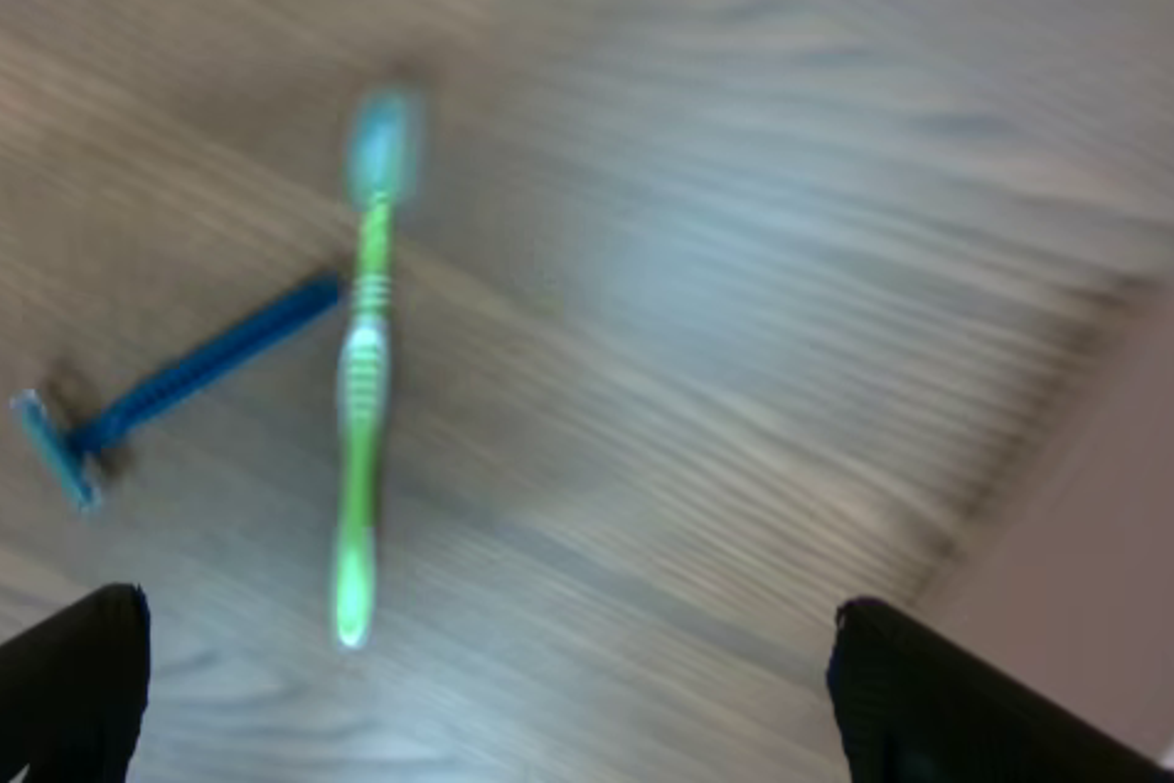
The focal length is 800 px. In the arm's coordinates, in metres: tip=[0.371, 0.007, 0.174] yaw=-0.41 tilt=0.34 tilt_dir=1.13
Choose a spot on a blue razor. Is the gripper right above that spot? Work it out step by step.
Blue razor: at (175, 390)
Where the gripper would land: (489, 380)
Gap right in the picture ≈ -0.105 m
Gap up in the picture ≈ -0.003 m
Picture right, in the arm's axes = (cos(yaw), sin(yaw)) = (cos(-0.41), sin(-0.41)) = (0.917, -0.399)
Picture up, in the arm's axes = (-sin(yaw), cos(yaw)) = (0.399, 0.917)
Move = gap right · picture right + gap up · picture up = -0.105 · (0.917, -0.399) + (-0.003) · (0.399, 0.917) = (-0.097, 0.039) m
Goal = tip + move = (0.371, 0.007) + (-0.097, 0.039) = (0.274, 0.046) m
Length of the move = √((-0.097)² + 0.039²) = 0.105 m
Lined up (within 0.02 m)? 0.105 ≥ 0.02, so no
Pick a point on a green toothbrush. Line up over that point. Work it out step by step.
Green toothbrush: at (363, 365)
Where the gripper would land: (489, 380)
Gap right in the picture ≈ -0.043 m
Gap up in the picture ≈ 0.005 m
Picture right, in the arm's axes = (cos(yaw), sin(yaw)) = (cos(-0.41), sin(-0.41)) = (0.917, -0.399)
Picture up, in the arm's axes = (-sin(yaw), cos(yaw)) = (0.399, 0.917)
Move = gap right · picture right + gap up · picture up = -0.043 · (0.917, -0.399) + 0.005 · (0.399, 0.917) = (-0.037, 0.022) m
Goal = tip + move = (0.371, 0.007) + (-0.037, 0.022) = (0.334, 0.029) m
Length of the move = √((-0.037)² + 0.022²) = 0.043 m
Lined up before moving (within 0.02 m)? 0.043 ≥ 0.02, so no
